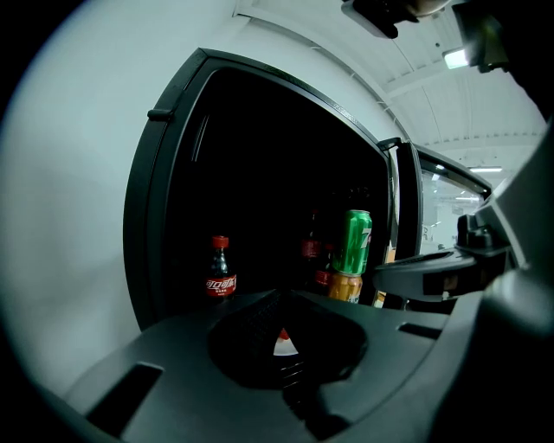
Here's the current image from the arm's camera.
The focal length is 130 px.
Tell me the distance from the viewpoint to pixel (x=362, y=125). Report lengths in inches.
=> About 6.9 in from the camera.
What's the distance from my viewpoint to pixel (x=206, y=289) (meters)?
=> I'd say 0.174 m.
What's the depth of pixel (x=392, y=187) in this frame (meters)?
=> The depth is 0.216 m.
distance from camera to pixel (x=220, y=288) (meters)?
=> Roughly 0.177 m.
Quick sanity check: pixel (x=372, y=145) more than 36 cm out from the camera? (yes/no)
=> No
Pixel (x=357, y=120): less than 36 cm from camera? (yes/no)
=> Yes
